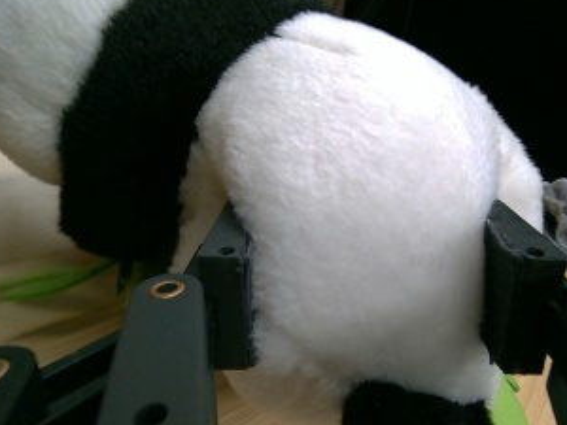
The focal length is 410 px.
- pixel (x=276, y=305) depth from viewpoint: 8.3 centimetres.
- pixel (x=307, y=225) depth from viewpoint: 8.2 centimetres.
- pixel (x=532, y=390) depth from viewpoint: 26.1 centimetres.
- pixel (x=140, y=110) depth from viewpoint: 12.2 centimetres.
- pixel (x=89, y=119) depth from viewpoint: 12.3 centimetres.
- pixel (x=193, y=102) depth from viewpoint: 12.2 centimetres.
